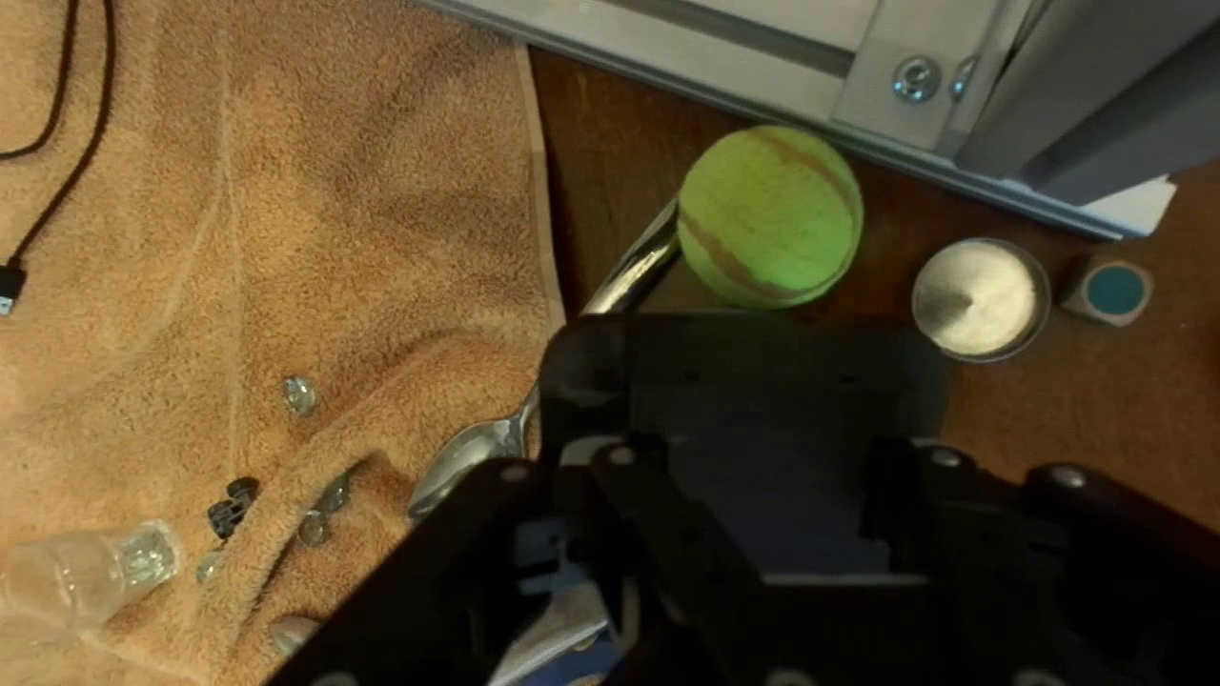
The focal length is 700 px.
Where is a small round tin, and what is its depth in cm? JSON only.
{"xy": [982, 300], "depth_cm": 25.4}
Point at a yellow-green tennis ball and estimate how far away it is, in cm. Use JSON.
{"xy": [772, 218], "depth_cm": 20.0}
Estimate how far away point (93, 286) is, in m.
0.393
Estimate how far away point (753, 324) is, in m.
0.163
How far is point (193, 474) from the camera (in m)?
0.380
